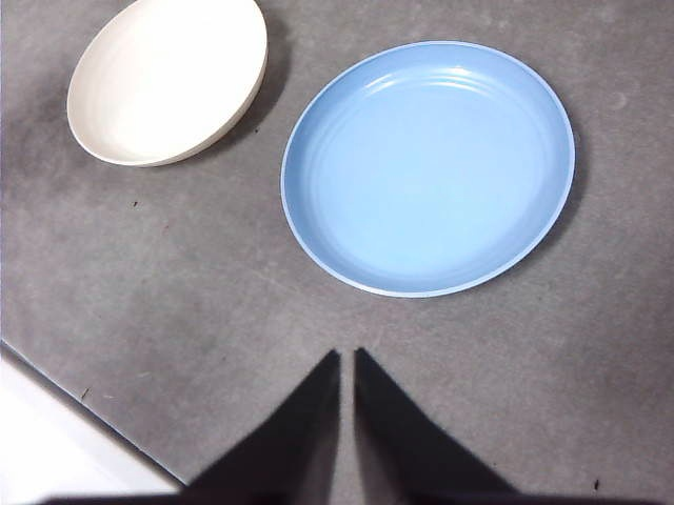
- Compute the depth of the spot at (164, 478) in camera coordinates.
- I'd estimate 0.320 metres.
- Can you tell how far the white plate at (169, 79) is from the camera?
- I'd say 0.446 metres.
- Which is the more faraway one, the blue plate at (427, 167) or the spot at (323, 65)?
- It's the spot at (323, 65).
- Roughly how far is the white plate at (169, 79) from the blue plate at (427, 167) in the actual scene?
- Somewhere around 0.265 metres.
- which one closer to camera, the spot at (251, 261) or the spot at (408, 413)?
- Closer: the spot at (408, 413)
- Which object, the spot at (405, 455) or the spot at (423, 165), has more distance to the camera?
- It would be the spot at (423, 165).
